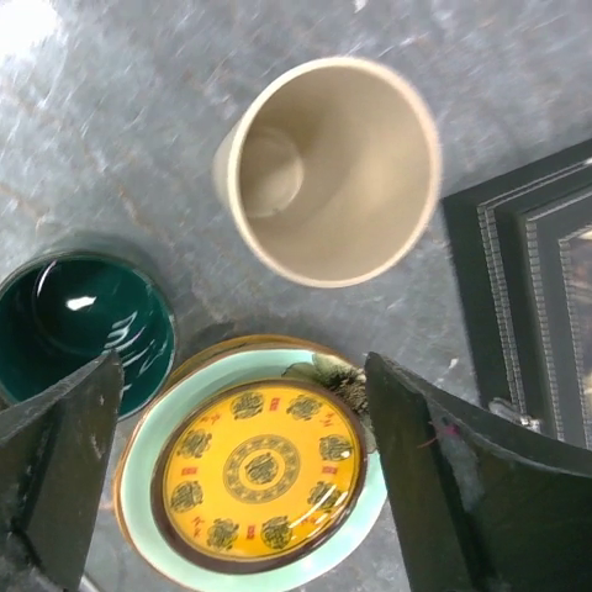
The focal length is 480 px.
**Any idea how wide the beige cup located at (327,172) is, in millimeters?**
86

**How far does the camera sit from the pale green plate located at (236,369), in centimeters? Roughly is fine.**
30

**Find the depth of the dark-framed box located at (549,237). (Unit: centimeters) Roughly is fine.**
28

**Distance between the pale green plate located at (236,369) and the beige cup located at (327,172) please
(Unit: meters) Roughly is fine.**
0.13

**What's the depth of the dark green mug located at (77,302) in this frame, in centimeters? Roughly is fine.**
30

